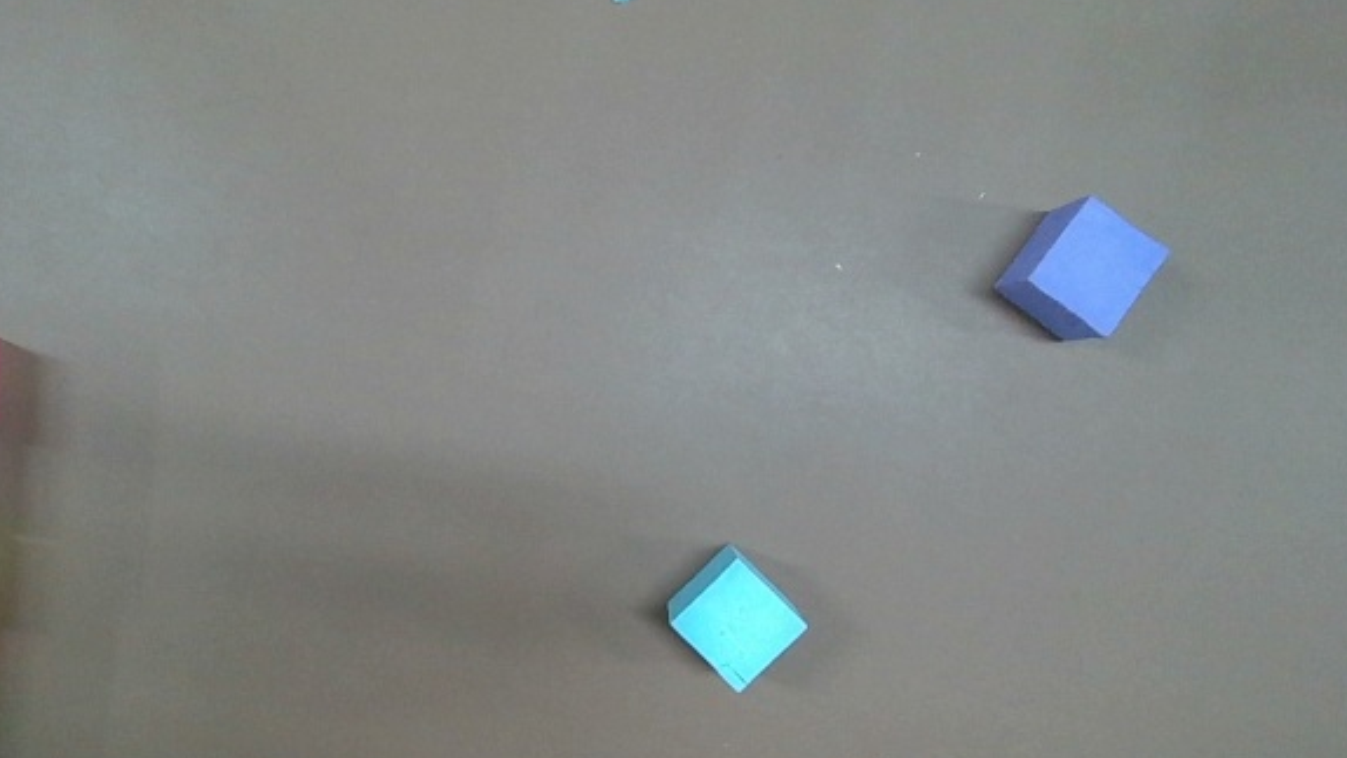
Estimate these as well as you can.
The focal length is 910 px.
Q1. Quick one: the purple block near (1082, 264) wider than 11 cm? Return a boolean.
A1. False

Q2. The purple block near (1082, 264) is the target. Which way does the light blue block near (738, 618) have to move in the image to reach it, right or left?
A2. Right.

Q3. Compared to the light blue block near (738, 618), which way vertically is the purple block near (1082, 264) in the image, down or up?
A3. Up.

